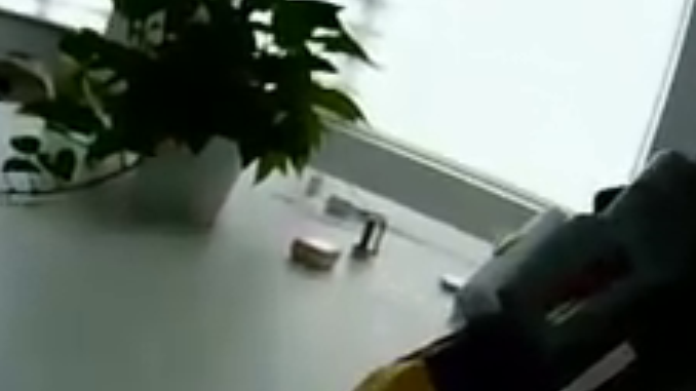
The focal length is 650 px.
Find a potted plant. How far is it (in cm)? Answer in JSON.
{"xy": [201, 90], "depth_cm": 81.8}
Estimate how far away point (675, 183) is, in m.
0.13
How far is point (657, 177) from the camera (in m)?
0.13
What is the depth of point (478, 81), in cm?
235.0
